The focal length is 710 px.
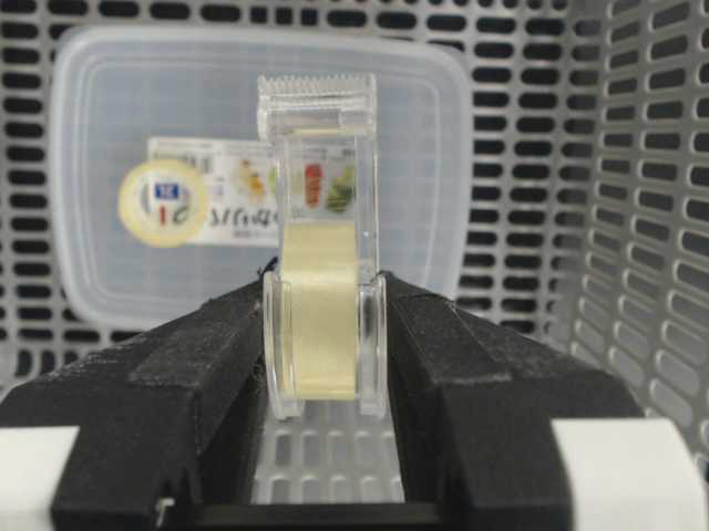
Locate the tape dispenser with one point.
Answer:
[322,288]

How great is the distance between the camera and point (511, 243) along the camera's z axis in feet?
1.48

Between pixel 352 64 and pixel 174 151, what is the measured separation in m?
0.10

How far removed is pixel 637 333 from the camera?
379mm

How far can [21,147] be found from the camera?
42.9 cm

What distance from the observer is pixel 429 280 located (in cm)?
38.0

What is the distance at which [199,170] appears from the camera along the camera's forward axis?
35.2 centimetres

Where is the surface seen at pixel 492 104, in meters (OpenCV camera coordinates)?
(0.093, -0.097, 0.434)

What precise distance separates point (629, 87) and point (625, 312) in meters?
0.13

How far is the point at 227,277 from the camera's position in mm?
368

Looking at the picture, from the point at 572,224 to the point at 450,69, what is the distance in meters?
0.15

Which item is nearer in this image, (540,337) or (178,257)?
(178,257)

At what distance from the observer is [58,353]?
1.466 ft

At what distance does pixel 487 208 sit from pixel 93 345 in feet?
0.87

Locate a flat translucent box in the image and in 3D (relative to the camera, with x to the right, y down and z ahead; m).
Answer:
(112, 132), at (-0.113, -0.064, 0.348)

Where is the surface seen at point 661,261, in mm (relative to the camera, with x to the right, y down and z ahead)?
(165, 0, 362)

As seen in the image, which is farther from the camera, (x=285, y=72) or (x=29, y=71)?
(x=29, y=71)

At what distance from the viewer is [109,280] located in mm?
365
